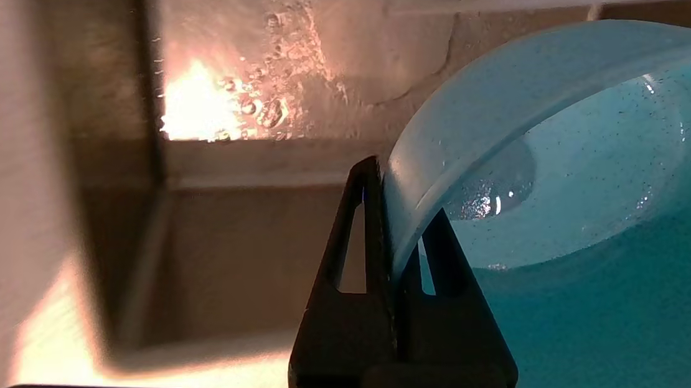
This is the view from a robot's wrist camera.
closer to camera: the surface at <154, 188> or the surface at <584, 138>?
That would be the surface at <584, 138>.

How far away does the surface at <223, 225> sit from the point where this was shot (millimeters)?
Looks like 360 millimetres.

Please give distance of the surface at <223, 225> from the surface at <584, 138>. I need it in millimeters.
Close to 298 millimetres.

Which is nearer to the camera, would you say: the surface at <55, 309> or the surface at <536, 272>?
That would be the surface at <536, 272>.

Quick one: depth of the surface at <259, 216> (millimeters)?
I'd estimate 378 millimetres.

